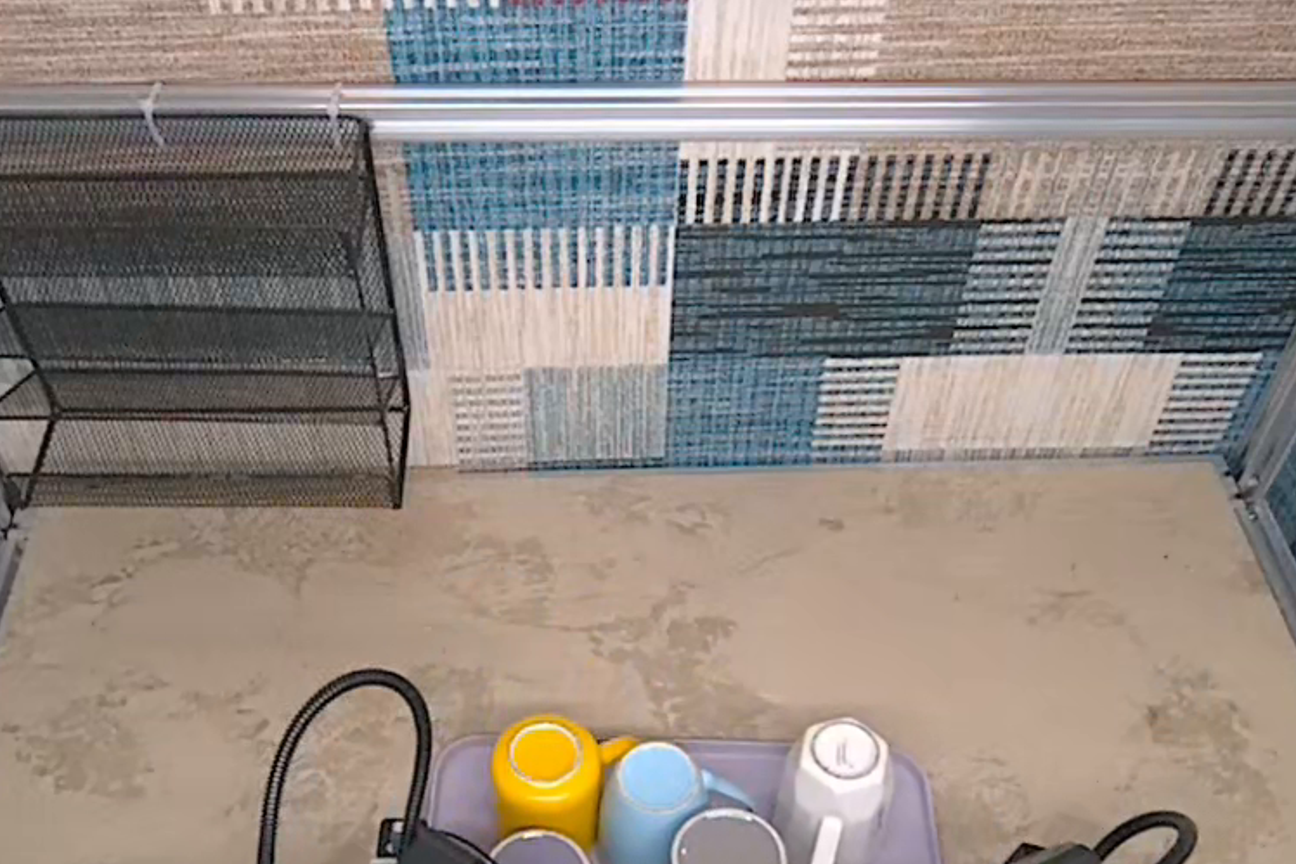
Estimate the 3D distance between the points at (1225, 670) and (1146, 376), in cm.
28.7
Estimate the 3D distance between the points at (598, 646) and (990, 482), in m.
0.415
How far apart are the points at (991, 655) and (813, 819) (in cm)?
28.9
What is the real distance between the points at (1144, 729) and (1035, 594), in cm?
14.4
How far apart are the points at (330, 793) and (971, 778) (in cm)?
50.1
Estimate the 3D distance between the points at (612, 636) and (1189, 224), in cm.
58.3
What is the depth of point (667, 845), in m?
0.863
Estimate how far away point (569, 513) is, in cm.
122.3
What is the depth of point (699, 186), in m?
1.048
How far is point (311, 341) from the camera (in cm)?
115.5
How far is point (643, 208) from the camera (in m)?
1.063
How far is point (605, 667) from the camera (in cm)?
110.0
